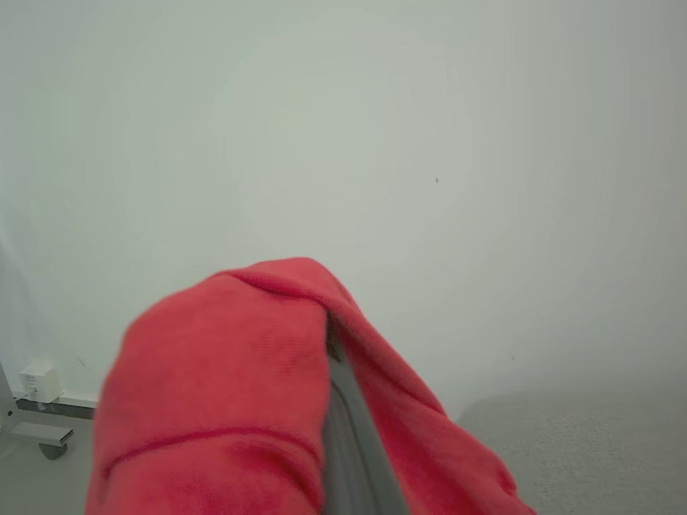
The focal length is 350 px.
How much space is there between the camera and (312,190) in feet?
2.167

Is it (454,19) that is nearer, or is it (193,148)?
(454,19)

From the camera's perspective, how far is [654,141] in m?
0.577

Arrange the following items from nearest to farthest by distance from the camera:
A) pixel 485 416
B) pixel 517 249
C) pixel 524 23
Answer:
pixel 485 416
pixel 524 23
pixel 517 249

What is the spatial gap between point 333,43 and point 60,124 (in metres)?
0.579

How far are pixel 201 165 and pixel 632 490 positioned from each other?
74.6 centimetres

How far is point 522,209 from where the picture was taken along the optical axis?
62.7 cm

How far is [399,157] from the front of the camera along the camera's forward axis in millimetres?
630

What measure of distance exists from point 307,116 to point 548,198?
425 millimetres

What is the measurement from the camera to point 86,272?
2.514 ft

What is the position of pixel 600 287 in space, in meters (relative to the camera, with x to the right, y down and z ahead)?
(0.441, 0.053, 0.643)

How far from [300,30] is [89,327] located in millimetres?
816

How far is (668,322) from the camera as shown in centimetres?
64.3

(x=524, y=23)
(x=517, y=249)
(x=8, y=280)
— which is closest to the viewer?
(x=524, y=23)

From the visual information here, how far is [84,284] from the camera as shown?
77.5 centimetres

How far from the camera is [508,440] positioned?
384mm

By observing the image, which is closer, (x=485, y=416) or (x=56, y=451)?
(x=485, y=416)

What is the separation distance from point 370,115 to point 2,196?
862 millimetres

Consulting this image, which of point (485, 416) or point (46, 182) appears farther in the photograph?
point (46, 182)

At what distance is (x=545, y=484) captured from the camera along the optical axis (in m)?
0.322

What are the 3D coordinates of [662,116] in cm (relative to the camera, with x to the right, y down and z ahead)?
(47.3, -21.0, 56.6)

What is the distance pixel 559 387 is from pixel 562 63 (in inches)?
22.08

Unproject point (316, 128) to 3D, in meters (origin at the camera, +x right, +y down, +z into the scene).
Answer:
(-0.049, -0.225, 0.633)
